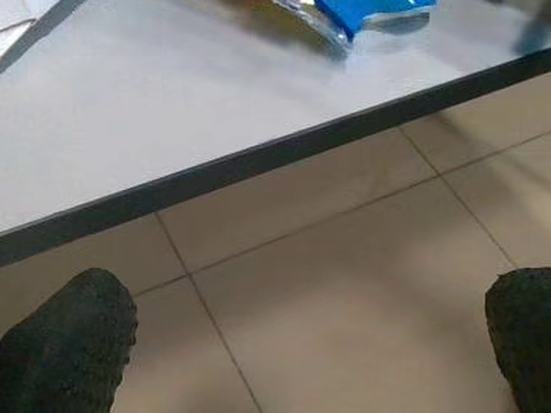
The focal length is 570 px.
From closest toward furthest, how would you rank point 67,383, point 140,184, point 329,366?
point 67,383 → point 140,184 → point 329,366

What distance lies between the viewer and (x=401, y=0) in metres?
0.223

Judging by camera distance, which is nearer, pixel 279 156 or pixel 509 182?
pixel 279 156

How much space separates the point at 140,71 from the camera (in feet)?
0.644

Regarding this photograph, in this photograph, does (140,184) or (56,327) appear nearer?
(56,327)

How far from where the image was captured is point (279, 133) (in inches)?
7.46

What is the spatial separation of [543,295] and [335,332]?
837mm

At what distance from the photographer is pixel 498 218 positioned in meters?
1.061

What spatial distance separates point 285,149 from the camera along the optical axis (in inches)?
7.52

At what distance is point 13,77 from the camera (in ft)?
0.615

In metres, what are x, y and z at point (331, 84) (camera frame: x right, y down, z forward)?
(0.019, -0.042, 0.205)

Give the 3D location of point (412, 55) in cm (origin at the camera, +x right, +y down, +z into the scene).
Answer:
(5.1, -5.6, 22.0)

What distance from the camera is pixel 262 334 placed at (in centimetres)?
88.7

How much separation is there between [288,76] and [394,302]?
785 millimetres

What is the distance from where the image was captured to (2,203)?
16.1cm

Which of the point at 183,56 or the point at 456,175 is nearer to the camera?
the point at 183,56

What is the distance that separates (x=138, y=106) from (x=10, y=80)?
0.043m

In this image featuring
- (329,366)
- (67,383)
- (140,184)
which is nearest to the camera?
(67,383)

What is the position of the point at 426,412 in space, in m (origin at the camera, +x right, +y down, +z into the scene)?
(0.230, 0.314, 0.851)

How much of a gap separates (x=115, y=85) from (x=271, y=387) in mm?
728

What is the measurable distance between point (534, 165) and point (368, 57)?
104.0cm

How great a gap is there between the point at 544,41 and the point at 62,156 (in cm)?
19.0

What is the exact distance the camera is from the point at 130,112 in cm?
18.6
